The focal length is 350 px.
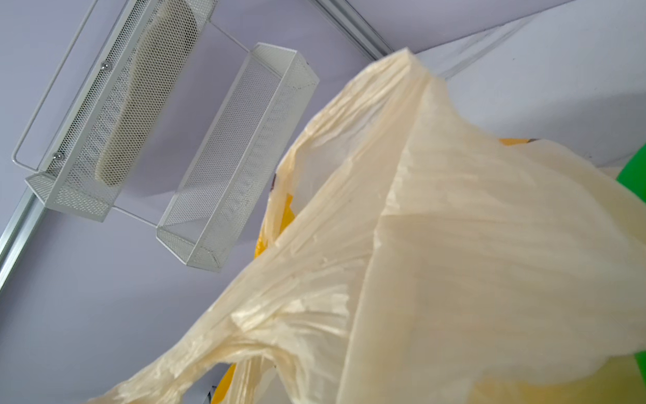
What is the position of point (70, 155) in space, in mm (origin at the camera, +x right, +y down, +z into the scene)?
(-291, -49, 425)

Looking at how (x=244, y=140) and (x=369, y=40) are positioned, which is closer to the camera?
(x=244, y=140)

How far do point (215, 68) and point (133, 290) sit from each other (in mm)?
384

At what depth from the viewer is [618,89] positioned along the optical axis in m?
0.299

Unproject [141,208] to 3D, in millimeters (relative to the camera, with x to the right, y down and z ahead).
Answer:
(-298, 13, 595)

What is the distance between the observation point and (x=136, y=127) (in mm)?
467

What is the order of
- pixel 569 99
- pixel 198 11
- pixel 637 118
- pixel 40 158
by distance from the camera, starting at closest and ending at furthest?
pixel 637 118, pixel 569 99, pixel 198 11, pixel 40 158

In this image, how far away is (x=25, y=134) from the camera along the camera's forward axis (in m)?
0.524

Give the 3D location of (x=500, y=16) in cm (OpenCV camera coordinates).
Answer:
(24.5, -23.6, 48.8)

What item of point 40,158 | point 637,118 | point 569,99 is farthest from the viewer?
point 40,158

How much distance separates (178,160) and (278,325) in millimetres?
569

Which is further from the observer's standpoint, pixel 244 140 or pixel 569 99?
pixel 244 140

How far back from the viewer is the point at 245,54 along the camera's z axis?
628 mm

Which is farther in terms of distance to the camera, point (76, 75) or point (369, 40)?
point (369, 40)

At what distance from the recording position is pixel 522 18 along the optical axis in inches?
17.57

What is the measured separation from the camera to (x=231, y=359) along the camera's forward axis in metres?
0.104

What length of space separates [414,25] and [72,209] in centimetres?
57.1

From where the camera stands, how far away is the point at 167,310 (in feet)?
2.109

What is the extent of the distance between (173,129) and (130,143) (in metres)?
0.139

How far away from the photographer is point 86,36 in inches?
21.39

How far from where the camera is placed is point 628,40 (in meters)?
0.313

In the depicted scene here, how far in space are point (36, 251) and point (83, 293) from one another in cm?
8.9

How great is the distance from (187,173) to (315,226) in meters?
0.553
